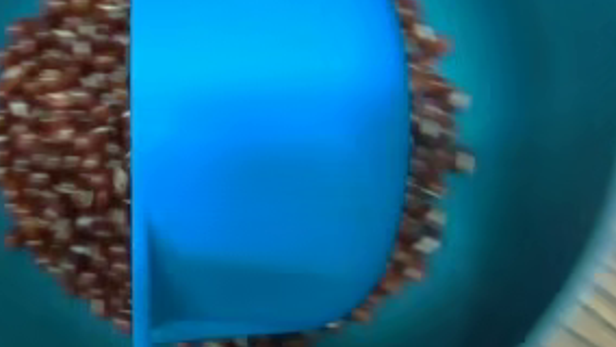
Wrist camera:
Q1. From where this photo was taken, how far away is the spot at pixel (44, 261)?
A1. about 19.1 cm

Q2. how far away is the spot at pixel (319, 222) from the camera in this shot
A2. about 12.3 cm

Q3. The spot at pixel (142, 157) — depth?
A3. about 10.9 cm

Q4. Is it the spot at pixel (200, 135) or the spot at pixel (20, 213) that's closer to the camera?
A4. the spot at pixel (200, 135)

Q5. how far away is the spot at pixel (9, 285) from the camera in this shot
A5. about 18.0 cm

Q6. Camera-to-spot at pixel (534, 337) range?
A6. about 14.3 cm

